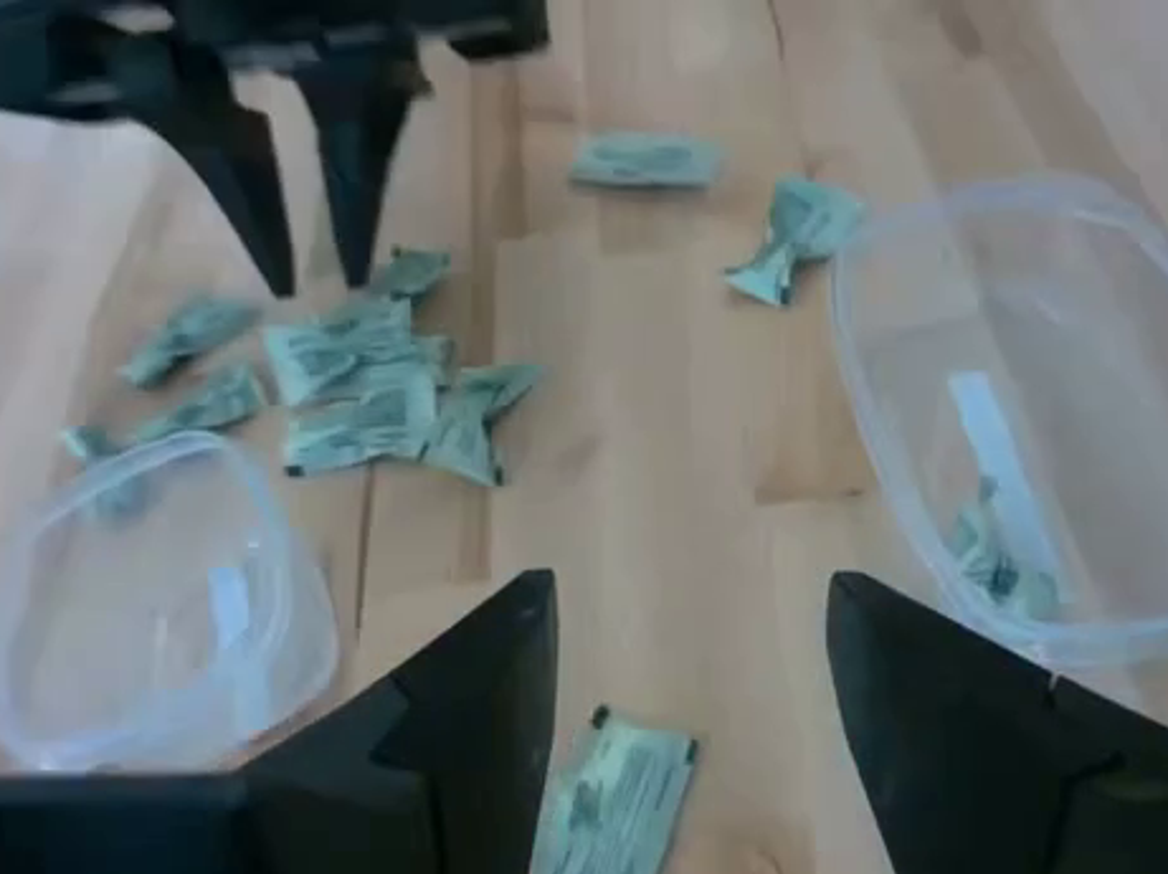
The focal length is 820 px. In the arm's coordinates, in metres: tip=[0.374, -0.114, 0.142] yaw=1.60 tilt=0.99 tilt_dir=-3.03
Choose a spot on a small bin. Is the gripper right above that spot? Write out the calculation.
Small bin: at (1055, 381)
Where the gripper would land: (724, 832)
Offset right in the image ~ 0.118 m
Offset up in the image ~ 0.130 m
Image right, in the arm's axes = (cos(yaw), sin(yaw)) = (cos(1.60), sin(1.60)) = (-0.029, 1.000)
Image up, in the arm's axes = (-sin(yaw), cos(yaw)) = (-1.000, -0.029)
Move = offset right * image right + offset up * image up = 0.118 * (-0.029, 1.000) + 0.130 * (-1.000, -0.029) = (-0.133, 0.114) m
Target = tip + move = (0.374, -0.114) + (-0.133, 0.114) = (0.241, 0.000) m
Distance to move = sqrt((-0.133)**2 + 0.114**2) = 0.175 m
Lined up (within 0.02 m)? 0.175 >= 0.02, so no
